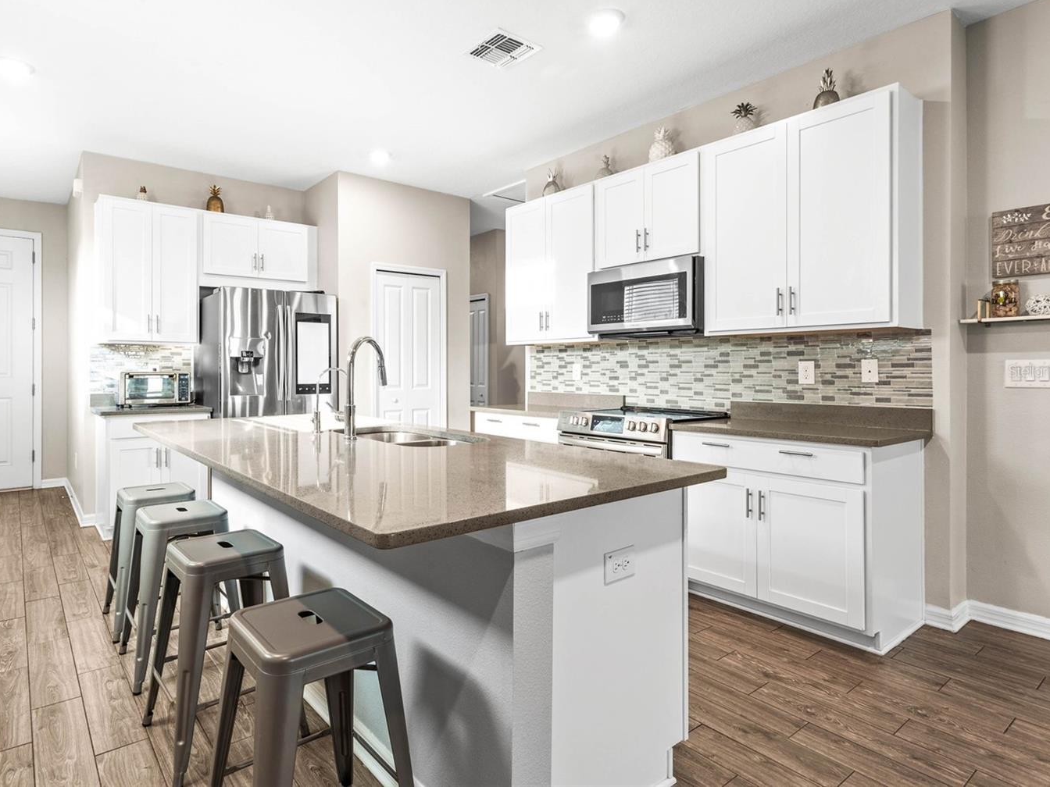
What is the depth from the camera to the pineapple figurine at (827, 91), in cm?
299.2
